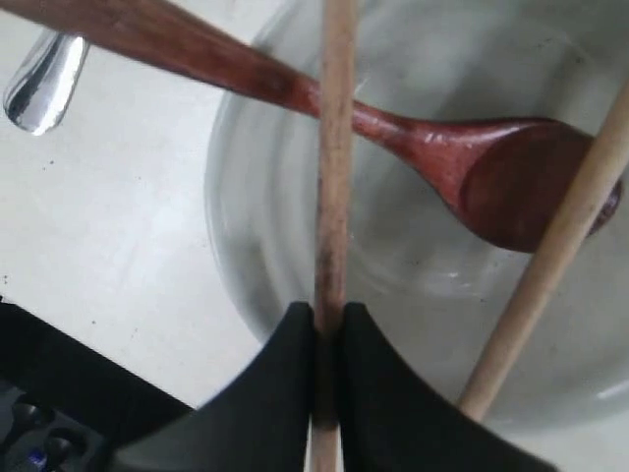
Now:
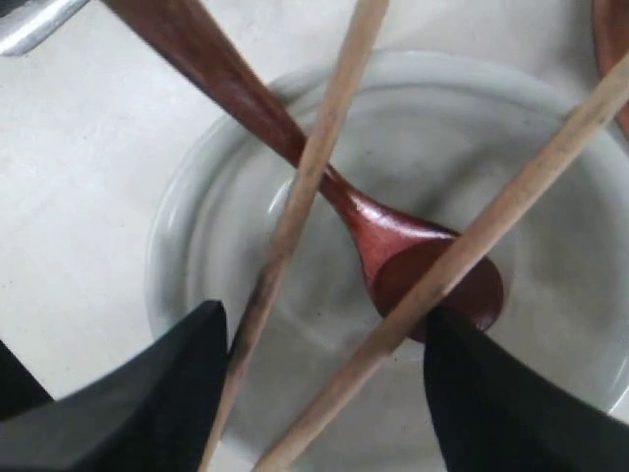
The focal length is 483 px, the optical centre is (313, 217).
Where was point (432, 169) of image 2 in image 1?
[479, 62]
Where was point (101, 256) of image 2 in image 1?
[197, 279]
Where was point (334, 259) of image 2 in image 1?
[411, 200]
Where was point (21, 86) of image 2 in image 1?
[68, 154]
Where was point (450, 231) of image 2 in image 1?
[522, 119]
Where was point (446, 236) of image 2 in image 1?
[523, 126]
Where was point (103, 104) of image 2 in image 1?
[140, 140]
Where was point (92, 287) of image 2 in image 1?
[202, 310]
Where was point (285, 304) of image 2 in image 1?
[380, 263]
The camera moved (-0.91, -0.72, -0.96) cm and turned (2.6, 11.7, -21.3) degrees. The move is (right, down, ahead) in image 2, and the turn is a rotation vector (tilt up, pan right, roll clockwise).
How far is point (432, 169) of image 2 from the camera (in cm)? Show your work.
Match in image 1: (479, 62)
Lens distortion: small
With the camera's turn undone = (479, 62) rotated by (-2.6, -11.7, 21.3) degrees = (413, 142)
Parallax in y = 142 - 169 = -27 px
Pixels from centre = 142 - 217 = -75 px
Depth = (focal length * move down - pixels from centre * move ahead) / parallax = (483 * (-0.72) - (-75) * (-0.96)) / (-27) = (-347.76 - 72) / (-27) = -419.76 / (-27) = 15.5 cm
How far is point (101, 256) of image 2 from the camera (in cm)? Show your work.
Match in image 1: (197, 279)
Lens distortion: small
With the camera's turn undone = (197, 279) rotated by (-2.6, -11.7, 21.3) degrees = (66, 237)
Parallax in x = 66 - 101 = -35 px
Pixels from centre = 66 - 313 = -247 px
Depth = (focal length * move right - pixels from centre * move ahead) / parallax = (483 * (-0.91) - (-247) * (-0.96)) / (-35) = (-439.53 - 237.12) / (-35) = -676.65 / (-35) = 19.3 cm
